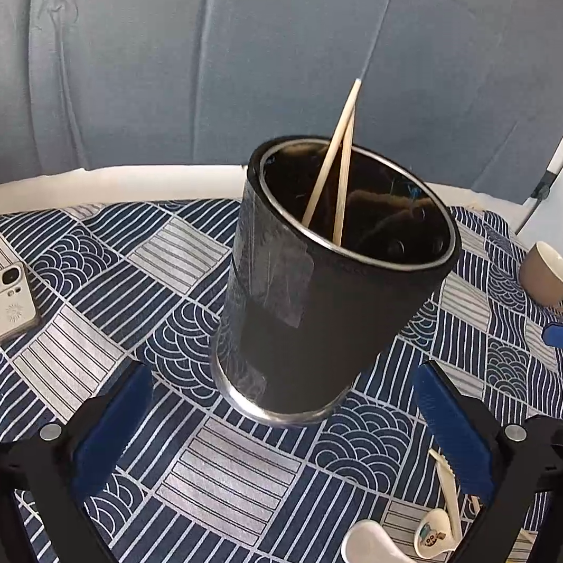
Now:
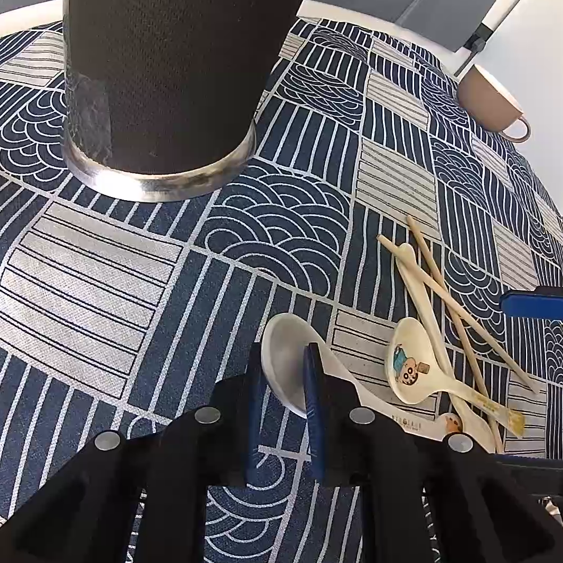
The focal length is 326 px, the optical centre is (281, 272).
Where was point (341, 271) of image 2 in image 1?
[398, 475]
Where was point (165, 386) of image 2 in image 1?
[281, 542]
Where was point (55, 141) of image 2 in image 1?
[204, 361]
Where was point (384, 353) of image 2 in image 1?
[415, 527]
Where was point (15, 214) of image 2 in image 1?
[182, 422]
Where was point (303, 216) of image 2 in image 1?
[379, 438]
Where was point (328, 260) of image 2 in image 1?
[391, 469]
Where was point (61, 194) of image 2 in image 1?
[215, 412]
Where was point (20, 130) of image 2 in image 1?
[171, 340]
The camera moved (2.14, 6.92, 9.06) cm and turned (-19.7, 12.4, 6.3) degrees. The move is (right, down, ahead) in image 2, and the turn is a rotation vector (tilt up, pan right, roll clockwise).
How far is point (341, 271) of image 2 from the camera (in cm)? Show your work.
Match in image 1: (398, 475)
Lens distortion: too large to triangulate
Depth ≈ 16.8 cm
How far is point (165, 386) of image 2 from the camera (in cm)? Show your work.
Match in image 1: (281, 542)
Lens distortion: too large to triangulate
Depth ≈ 11.5 cm
